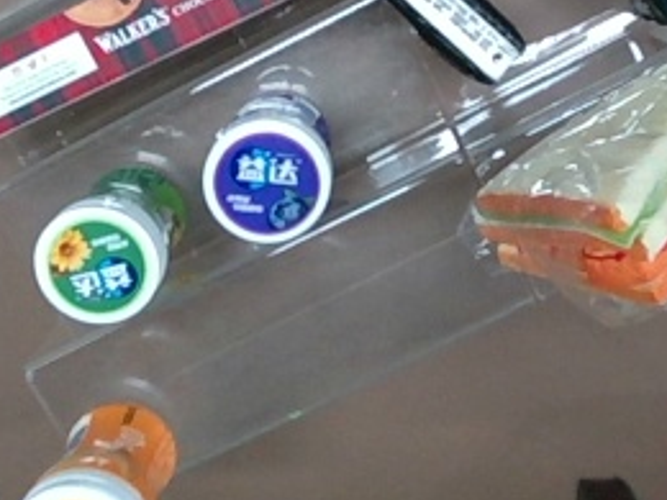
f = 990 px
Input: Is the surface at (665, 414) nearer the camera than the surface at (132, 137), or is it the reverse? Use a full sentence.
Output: Depth-wise, of the surface at (665, 414) and the surface at (132, 137), the nearer is the surface at (132, 137).
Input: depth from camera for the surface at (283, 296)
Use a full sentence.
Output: The depth of the surface at (283, 296) is 61.4 cm.
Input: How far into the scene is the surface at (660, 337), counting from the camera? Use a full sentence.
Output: The surface at (660, 337) has a depth from the camera of 62.1 cm.
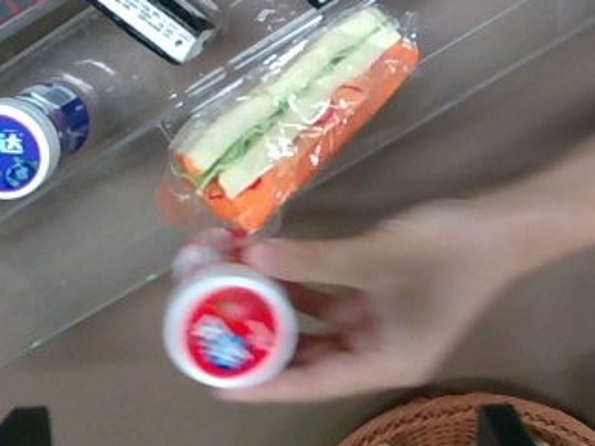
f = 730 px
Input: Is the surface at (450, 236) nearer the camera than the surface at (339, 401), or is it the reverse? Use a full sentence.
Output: Depth-wise, of the surface at (450, 236) and the surface at (339, 401), the nearer is the surface at (450, 236).
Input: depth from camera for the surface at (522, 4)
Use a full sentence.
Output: The depth of the surface at (522, 4) is 52.0 cm.
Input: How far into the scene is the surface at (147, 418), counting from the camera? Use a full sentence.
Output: The surface at (147, 418) has a depth from the camera of 65.7 cm.
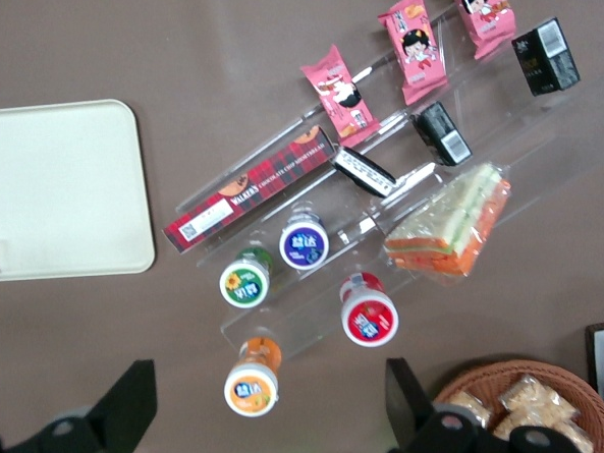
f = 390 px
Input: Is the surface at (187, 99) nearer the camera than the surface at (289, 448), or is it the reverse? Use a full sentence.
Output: Depth-wise, of the surface at (187, 99) and the surface at (289, 448), the nearer is the surface at (187, 99).
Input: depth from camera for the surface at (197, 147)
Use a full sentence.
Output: The depth of the surface at (197, 147) is 58.8 cm.
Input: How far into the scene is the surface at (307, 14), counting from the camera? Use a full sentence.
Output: The surface at (307, 14) has a depth from the camera of 54.8 cm.
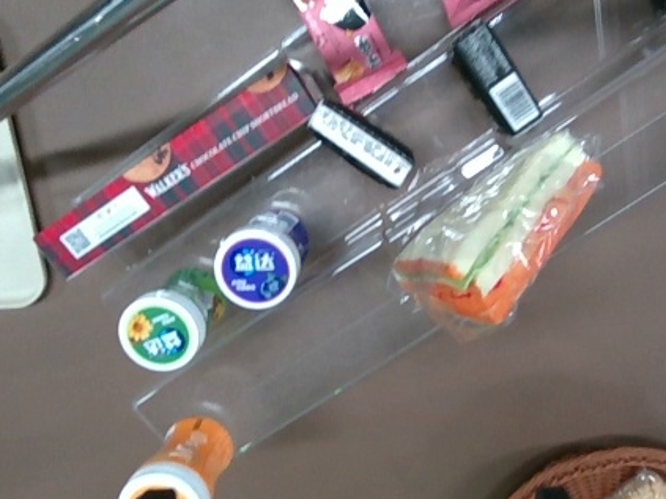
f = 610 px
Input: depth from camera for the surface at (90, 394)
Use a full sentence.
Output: The depth of the surface at (90, 394) is 63.8 cm.
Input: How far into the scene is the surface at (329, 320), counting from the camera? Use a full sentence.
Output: The surface at (329, 320) has a depth from the camera of 56.7 cm.
